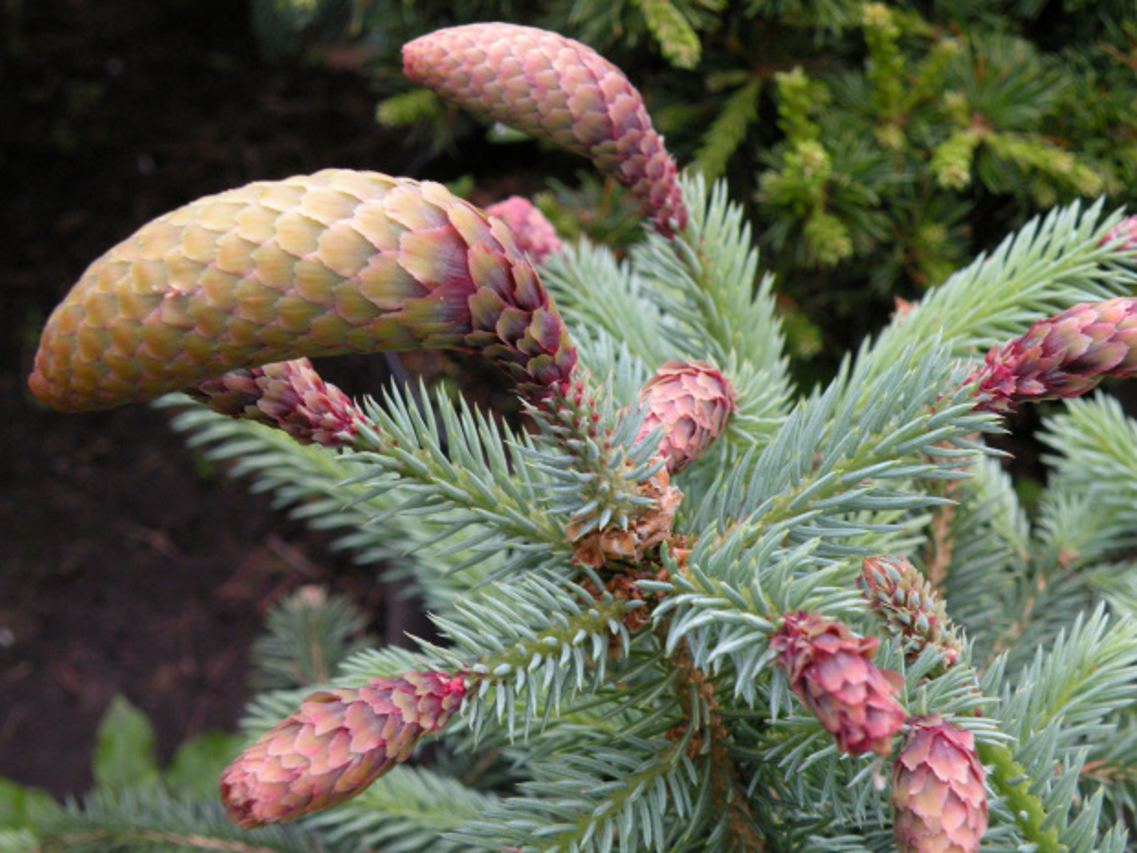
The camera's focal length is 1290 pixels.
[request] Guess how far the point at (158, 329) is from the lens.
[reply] 19.0 cm.
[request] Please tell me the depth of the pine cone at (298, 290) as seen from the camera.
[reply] 18.7 cm.
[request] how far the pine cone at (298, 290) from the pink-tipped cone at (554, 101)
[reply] 10.1 cm.
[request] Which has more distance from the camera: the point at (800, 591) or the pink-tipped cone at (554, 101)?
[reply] The pink-tipped cone at (554, 101).
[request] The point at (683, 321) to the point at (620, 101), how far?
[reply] 8.1 cm.
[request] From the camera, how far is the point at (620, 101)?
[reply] 27.9 cm.
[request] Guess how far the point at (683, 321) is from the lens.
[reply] 34.6 cm.
